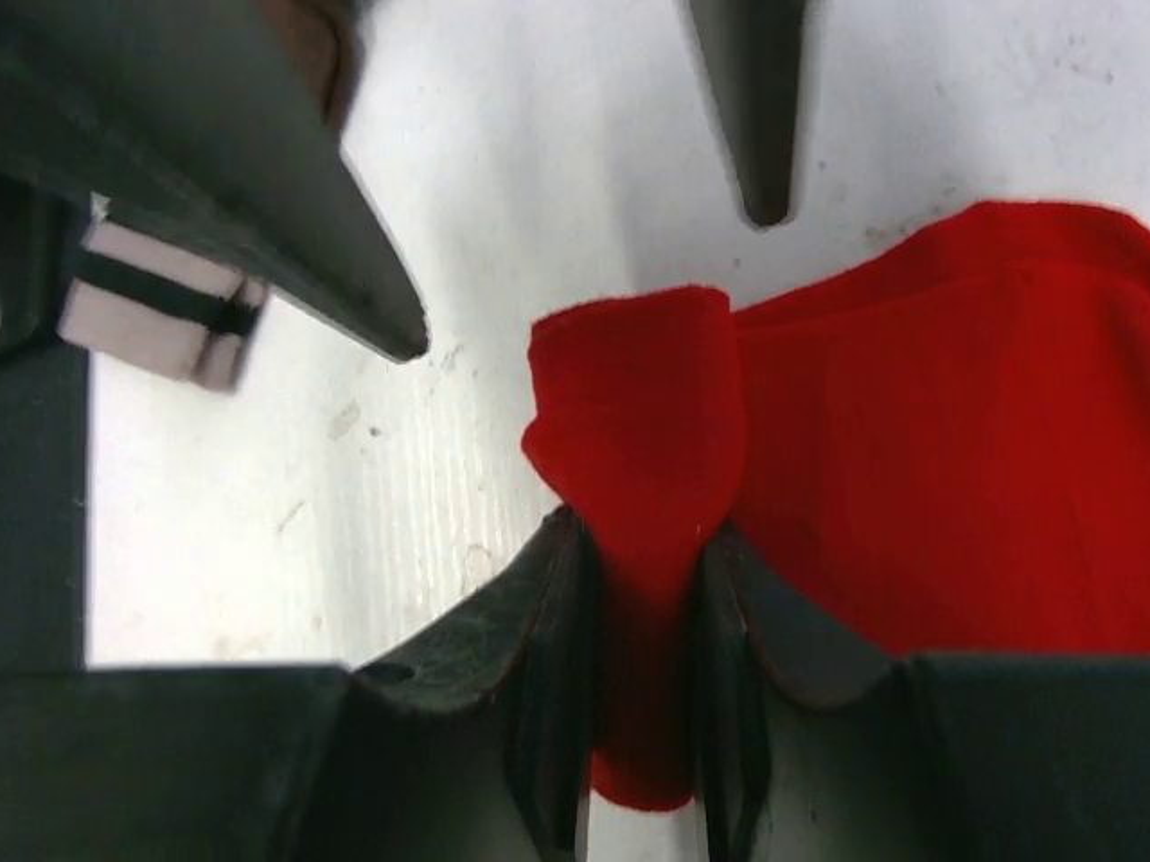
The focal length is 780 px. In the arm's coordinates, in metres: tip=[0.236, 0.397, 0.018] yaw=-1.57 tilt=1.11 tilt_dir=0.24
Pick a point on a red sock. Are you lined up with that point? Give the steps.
Red sock: at (958, 422)
Where the gripper would land, going straight down: (674, 529)
Offset right in the picture ≈ 0.057 m
Offset up in the picture ≈ 0.017 m
Picture right, in the arm's axes = (cos(yaw), sin(yaw)) = (cos(-1.57), sin(-1.57)) = (0.001, -1.000)
Picture up, in the arm's axes = (-sin(yaw), cos(yaw)) = (1.000, 0.001)
Move = offset right × picture right + offset up × picture up = 0.057 × (0.001, -1.000) + 0.017 × (1.000, 0.001) = (0.017, -0.057) m
Goal = tip + move = (0.236, 0.397) + (0.017, -0.057) = (0.253, 0.340) m
Length of the move = √(0.017² + (-0.057)²) = 0.059 m
Lined up (within 0.02 m)? 0.059 ≥ 0.02, so no
